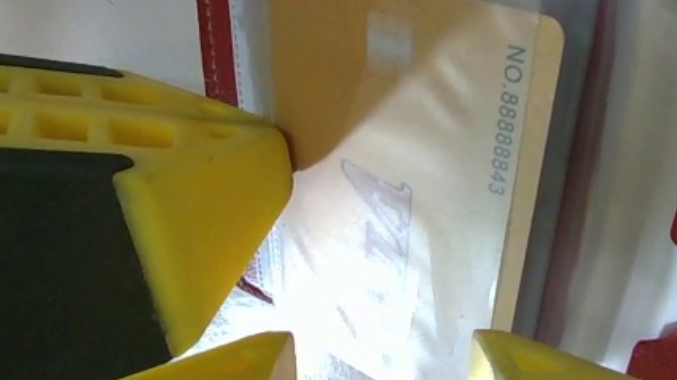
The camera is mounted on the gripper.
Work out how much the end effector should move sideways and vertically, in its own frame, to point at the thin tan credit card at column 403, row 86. Right: 0.3 centimetres and up: 3.4 centimetres
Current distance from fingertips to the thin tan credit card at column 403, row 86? About 4.3 centimetres
